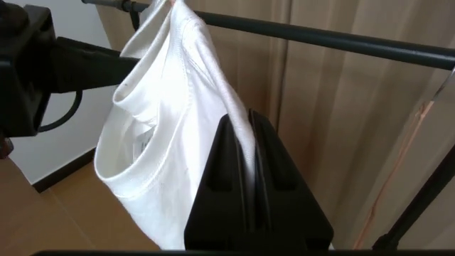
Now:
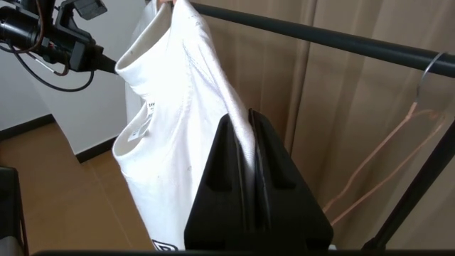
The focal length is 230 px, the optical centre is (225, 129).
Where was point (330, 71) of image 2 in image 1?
[309, 69]
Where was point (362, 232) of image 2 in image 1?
[347, 219]
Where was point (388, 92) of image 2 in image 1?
[367, 86]
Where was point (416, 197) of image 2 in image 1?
[431, 192]
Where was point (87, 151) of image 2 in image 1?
[47, 178]
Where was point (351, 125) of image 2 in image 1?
[332, 120]
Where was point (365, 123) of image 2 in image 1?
[345, 117]
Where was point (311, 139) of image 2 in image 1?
[292, 136]
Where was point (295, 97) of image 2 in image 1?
[274, 97]
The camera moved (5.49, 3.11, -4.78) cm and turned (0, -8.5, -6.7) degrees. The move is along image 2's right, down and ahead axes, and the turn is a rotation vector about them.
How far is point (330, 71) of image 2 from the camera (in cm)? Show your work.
In image 1: (309, 69)
Lens distortion: small
Corrected for the turn = (309, 69) rotated by (0, 8.5, 6.7) degrees = (357, 78)
Parallax in x = 357 − 330 = 27 px
Pixels from centre = 357 − 225 = 132 px
Depth = (focal length × move right − pixels from centre × move ahead) ÷ parallax = (230 × 5.49 − 132 × (-4.78)) ÷ 27 = (1262.7 − (-630.96)) ÷ 27 = 1893.66 ÷ 27 = 70.1 cm
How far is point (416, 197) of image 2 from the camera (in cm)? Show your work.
In image 1: (431, 192)
Lens distortion: small
Corrected for the turn = (431, 192) rotated by (0, 8.5, 6.7) degrees = (491, 232)
Parallax in x = 491 − 416 = 75 px
Pixels from centre = 491 − 225 = 266 px
Depth = (focal length × move right − pixels from centre × move ahead) ÷ parallax = (230 × 5.49 − 266 × (-4.78)) ÷ 75 = (1262.7 − (-1271.48)) ÷ 75 = 2534.18 ÷ 75 = 33.8 cm
